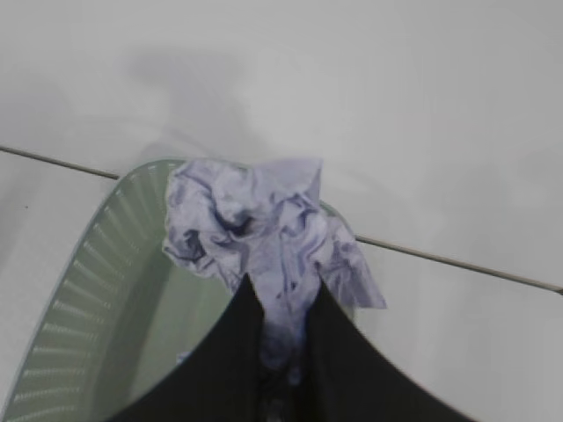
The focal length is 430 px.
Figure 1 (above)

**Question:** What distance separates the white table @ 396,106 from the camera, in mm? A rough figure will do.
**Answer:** 416

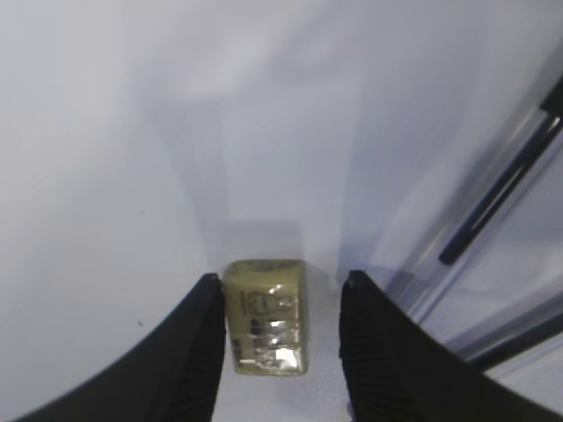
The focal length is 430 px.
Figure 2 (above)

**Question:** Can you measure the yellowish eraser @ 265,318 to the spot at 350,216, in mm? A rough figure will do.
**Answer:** 37

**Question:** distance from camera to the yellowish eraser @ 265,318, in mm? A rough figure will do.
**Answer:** 120

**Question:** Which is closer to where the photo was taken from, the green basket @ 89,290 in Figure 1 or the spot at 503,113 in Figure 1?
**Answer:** green basket @ 89,290 in Figure 1

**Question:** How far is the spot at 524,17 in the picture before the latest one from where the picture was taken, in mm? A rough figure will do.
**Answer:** 490

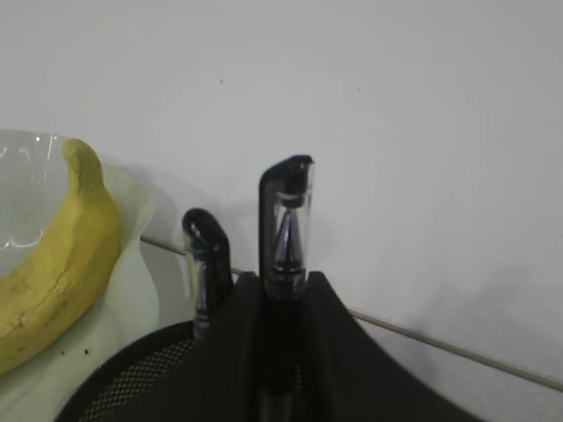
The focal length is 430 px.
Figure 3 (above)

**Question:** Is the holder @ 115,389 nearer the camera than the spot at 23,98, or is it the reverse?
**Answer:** holder @ 115,389

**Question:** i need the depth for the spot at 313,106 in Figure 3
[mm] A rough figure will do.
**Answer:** 358

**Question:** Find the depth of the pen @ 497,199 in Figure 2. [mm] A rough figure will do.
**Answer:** 111

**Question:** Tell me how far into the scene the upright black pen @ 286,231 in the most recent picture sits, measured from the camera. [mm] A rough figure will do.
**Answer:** 108

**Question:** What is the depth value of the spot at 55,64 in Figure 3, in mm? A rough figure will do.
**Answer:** 411

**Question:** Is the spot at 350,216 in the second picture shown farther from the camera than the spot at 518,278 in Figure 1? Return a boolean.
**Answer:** False

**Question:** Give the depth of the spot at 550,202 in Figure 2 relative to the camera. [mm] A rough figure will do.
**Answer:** 110

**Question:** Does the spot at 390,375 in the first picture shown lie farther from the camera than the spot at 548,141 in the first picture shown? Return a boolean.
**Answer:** False

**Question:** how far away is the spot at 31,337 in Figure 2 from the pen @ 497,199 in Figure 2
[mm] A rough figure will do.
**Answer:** 155

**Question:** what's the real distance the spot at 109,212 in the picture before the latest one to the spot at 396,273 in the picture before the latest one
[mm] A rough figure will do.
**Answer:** 86

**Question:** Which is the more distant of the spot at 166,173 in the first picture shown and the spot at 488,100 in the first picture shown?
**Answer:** spot at 488,100 in the first picture shown

